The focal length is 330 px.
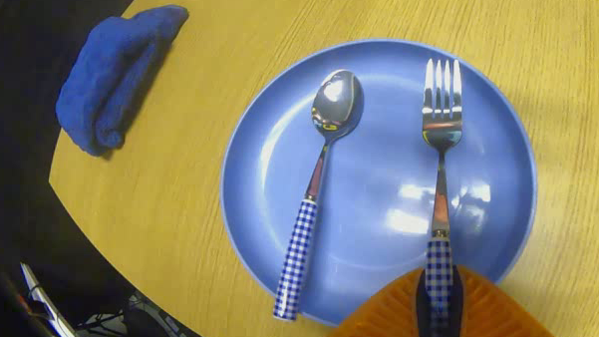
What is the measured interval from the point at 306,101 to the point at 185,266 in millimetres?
199

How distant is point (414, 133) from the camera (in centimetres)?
20.4

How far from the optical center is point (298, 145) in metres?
0.235

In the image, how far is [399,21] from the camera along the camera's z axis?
0.237 metres

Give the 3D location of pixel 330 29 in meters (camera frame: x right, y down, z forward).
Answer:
(0.018, -0.138, 0.264)

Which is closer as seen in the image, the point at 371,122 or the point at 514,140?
the point at 514,140

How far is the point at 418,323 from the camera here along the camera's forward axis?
0.094 metres

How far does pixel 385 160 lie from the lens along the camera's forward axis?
0.209 m

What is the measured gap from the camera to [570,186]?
6.05 inches

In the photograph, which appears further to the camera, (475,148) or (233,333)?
(233,333)

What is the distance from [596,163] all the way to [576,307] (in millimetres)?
117

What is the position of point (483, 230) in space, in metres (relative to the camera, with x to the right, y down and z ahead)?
(0.104, 0.045, 0.166)

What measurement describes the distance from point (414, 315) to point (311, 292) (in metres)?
0.111

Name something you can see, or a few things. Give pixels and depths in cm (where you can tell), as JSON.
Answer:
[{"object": "fork", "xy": [441, 168]}, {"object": "blue plate", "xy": [484, 168], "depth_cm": 17.5}, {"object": "spoon", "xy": [318, 178], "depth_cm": 21.5}, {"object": "folded blue cloth", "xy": [115, 74]}]

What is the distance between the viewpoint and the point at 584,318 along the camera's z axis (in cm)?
13.0

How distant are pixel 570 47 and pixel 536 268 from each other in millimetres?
196

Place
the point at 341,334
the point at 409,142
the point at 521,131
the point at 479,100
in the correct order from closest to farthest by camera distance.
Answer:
the point at 341,334, the point at 521,131, the point at 479,100, the point at 409,142

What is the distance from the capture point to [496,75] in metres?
0.191
